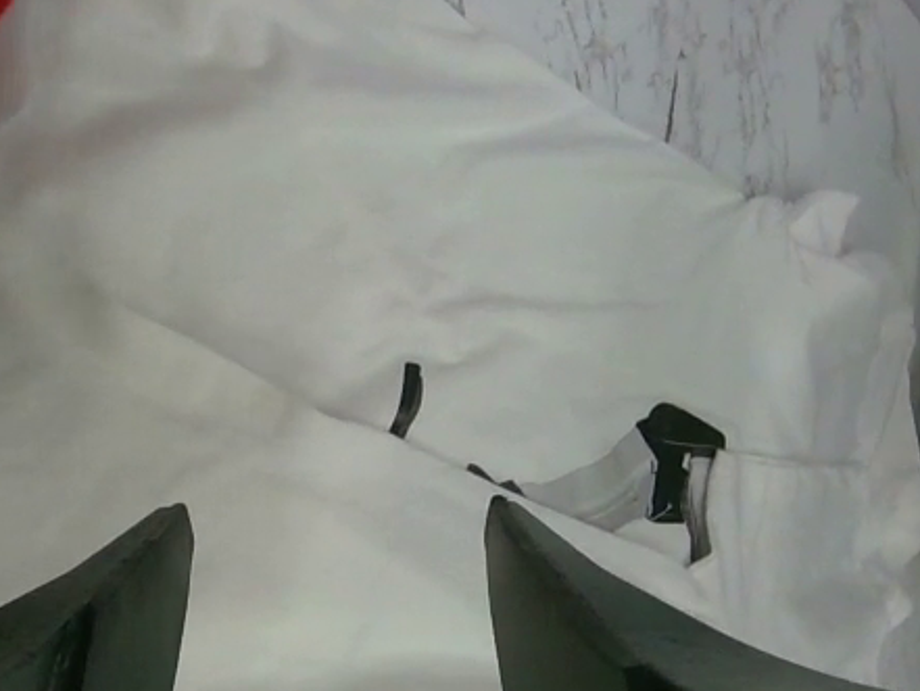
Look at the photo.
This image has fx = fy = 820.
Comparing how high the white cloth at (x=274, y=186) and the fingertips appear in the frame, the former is higher.
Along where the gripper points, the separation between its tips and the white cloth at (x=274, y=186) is 17.1 cm.
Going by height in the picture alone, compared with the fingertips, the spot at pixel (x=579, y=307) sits higher.
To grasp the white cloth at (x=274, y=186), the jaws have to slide left.
